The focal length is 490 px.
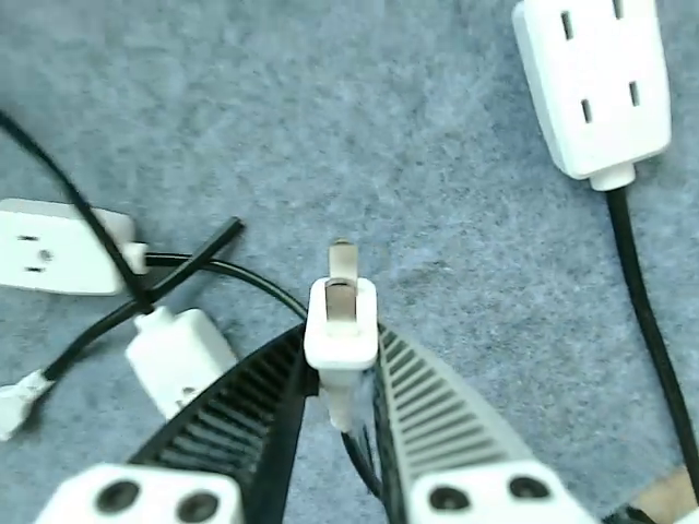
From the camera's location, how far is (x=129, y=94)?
16.8cm

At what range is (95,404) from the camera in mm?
224

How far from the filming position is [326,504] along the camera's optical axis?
0.216 m

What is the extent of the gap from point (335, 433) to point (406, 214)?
97mm

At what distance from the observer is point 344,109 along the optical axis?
0.159 metres

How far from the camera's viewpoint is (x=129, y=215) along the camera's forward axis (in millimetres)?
185

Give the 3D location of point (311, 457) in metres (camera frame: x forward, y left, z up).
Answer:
(0.210, 0.016, -0.083)

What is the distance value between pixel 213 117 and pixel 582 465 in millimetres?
184

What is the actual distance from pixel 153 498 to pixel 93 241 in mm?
126

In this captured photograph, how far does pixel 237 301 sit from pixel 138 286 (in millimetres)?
36

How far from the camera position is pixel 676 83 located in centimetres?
14.1

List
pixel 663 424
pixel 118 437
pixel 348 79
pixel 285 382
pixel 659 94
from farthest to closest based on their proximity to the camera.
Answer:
pixel 118 437, pixel 663 424, pixel 348 79, pixel 659 94, pixel 285 382

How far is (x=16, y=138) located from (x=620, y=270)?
0.706 ft

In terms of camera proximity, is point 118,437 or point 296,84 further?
point 118,437

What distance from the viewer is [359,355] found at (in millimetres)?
110

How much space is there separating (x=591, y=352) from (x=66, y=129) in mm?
202

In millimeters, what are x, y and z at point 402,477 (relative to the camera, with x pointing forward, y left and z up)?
(79, -8, -34)

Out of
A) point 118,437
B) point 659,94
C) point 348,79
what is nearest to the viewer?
point 659,94

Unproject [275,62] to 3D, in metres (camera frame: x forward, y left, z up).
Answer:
(0.157, 0.023, 0.063)

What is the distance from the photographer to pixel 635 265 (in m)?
0.157

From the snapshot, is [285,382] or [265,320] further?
[265,320]

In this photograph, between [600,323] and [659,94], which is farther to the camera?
[600,323]

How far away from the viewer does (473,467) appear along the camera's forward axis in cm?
8.0
